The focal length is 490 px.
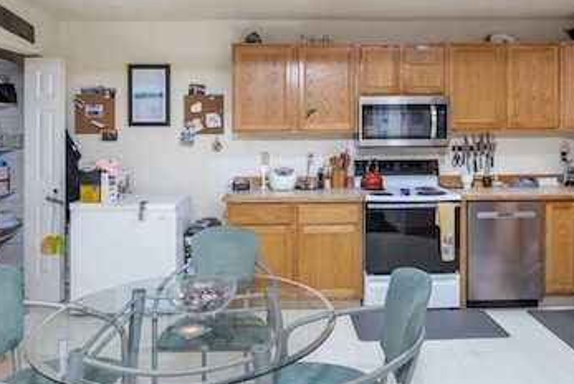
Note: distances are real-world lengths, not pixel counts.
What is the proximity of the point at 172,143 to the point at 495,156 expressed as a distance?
2827 millimetres

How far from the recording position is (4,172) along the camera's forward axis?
152 inches

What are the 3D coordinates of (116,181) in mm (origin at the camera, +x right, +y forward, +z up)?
(-1307, 3852, 95)

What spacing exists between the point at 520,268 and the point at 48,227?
11.9 ft

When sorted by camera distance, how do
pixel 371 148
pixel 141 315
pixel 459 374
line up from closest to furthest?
1. pixel 141 315
2. pixel 459 374
3. pixel 371 148

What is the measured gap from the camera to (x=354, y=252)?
3740mm

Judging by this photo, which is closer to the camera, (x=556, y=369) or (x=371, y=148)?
(x=556, y=369)

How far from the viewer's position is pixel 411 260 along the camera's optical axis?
3700 mm

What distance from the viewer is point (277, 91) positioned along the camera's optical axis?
154 inches

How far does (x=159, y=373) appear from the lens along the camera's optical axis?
1574mm

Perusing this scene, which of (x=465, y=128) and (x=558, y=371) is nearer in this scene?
(x=558, y=371)

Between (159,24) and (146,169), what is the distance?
1.26 m

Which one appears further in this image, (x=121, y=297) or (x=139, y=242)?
(x=139, y=242)

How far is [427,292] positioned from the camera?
174 cm

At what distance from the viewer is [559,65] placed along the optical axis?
3.85 metres

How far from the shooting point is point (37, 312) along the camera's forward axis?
3.86m

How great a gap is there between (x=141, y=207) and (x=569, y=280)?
330 centimetres

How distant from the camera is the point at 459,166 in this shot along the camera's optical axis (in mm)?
4251

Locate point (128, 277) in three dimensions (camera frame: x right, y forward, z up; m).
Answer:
(-1.16, 3.74, -0.61)

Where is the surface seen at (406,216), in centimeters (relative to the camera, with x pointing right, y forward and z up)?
(89, 365, -17)

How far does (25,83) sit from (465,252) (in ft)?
11.9

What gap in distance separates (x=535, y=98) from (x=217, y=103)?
265 cm

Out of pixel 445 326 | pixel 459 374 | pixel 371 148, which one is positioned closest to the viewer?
pixel 459 374
